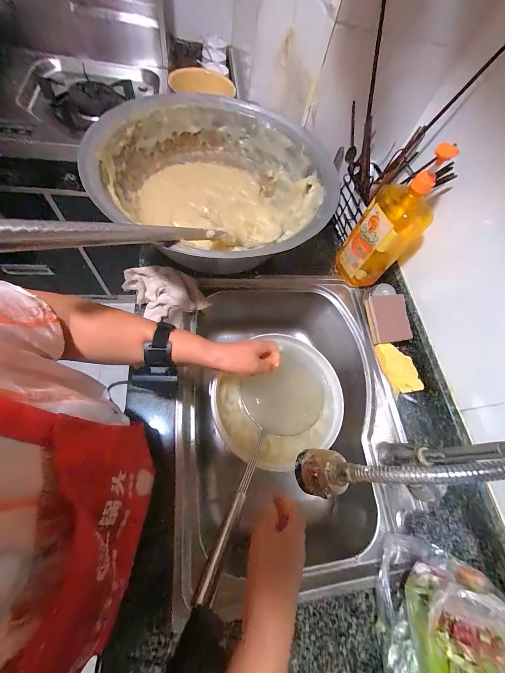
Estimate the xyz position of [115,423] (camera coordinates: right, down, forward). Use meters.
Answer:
(-0.168, 0.106, 0.310)

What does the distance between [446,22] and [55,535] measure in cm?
84.4

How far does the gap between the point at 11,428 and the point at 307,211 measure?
50.6cm

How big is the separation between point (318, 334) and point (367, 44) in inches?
22.40

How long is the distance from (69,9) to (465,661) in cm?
159.3

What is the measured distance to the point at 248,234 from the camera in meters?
0.551

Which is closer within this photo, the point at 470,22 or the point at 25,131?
the point at 470,22

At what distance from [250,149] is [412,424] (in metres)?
0.680

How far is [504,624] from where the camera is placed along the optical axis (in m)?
0.295

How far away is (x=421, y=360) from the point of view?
1.721 feet

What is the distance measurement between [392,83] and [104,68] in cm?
85.2

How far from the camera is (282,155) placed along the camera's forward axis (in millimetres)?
551

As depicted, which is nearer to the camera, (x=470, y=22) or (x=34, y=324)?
(x=34, y=324)

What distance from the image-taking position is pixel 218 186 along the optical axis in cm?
56.5

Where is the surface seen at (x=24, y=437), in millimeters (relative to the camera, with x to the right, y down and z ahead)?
(-181, 81, 202)

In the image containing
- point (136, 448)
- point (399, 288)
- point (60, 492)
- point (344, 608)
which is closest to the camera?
point (60, 492)

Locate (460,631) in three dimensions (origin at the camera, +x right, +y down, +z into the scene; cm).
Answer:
(26.8, 38.0, 32.7)

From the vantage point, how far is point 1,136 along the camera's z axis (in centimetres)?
61.1

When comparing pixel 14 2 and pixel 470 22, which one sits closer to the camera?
pixel 470 22

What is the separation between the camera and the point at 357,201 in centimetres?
58.5

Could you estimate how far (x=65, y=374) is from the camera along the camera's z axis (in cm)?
30.2

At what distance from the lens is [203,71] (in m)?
0.694

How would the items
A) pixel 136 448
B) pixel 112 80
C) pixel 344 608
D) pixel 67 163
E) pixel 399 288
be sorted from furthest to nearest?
pixel 112 80 → pixel 67 163 → pixel 399 288 → pixel 344 608 → pixel 136 448
